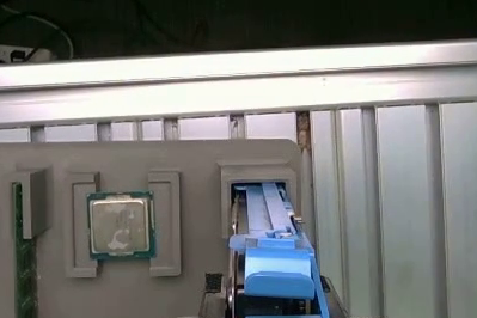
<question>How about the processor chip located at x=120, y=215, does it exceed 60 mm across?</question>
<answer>no</answer>
